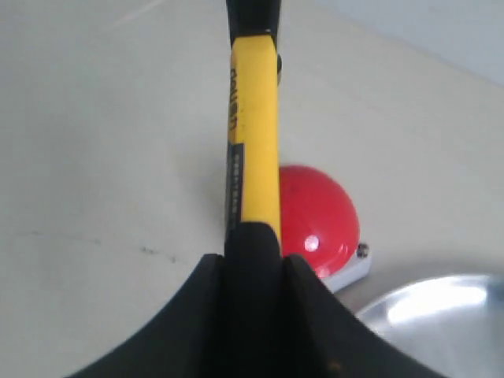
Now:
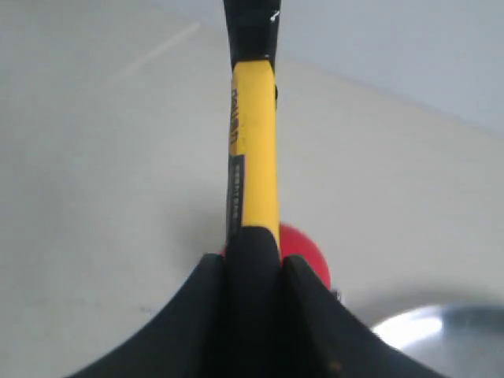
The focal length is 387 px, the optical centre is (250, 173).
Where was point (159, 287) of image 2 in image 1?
[165, 234]
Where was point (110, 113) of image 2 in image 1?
[125, 53]
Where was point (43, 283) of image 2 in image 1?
[44, 219]
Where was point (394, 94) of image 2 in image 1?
[435, 56]
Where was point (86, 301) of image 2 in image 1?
[87, 241]
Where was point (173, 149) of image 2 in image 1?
[189, 95]
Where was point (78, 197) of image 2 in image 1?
[86, 135]
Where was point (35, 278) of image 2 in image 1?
[36, 213]
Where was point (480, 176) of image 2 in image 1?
out of view
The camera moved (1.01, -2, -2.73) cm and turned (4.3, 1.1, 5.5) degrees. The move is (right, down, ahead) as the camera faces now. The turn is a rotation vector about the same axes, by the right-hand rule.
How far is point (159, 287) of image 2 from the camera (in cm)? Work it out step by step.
Match in image 1: (165, 234)
Lens distortion: small
Without the rotation = (165, 234) rotated by (-4.3, -1.1, -5.5) degrees = (164, 273)
Shift in y = 273 - 287 = -14 px
Pixels from centre = 273 - 173 = 100 px
Depth = (focal length · move down - pixels from centre · move ahead) / shift = (387 · (-2) - 100 · (-2.73)) / (-14) = (-774 - (-273)) / (-14) = -501 / (-14) = 35.8 cm
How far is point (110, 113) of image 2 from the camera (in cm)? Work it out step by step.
Match in image 1: (125, 53)
Lens distortion: small
Without the rotation = (125, 53) rotated by (-4.3, -1.1, -5.5) degrees = (110, 96)
Shift in y = 96 - 113 = -17 px
Pixels from centre = 96 - 173 = -77 px
Depth = (focal length · move down - pixels from centre · move ahead) / shift = (387 · (-2) - (-77) · (-2.73)) / (-17) = (-774 - 210.21) / (-17) = -984.21 / (-17) = 57.9 cm
